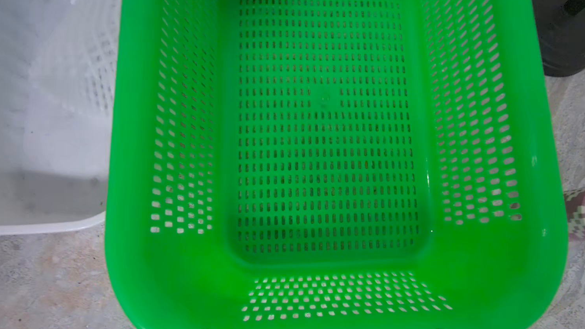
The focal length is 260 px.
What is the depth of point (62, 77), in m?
0.247
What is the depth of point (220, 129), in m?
0.242
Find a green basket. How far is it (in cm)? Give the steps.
Location: (483, 308)
Edge pixels: (112, 153), (556, 153)
Size in pixels = 556 − 112 = 444 px
Physical size ≈ 26.6 cm
Distance = focal length × physical size ÷ size in pixels = 260 × 26.6 ÷ 444 = 15.6 cm
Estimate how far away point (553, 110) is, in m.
0.283
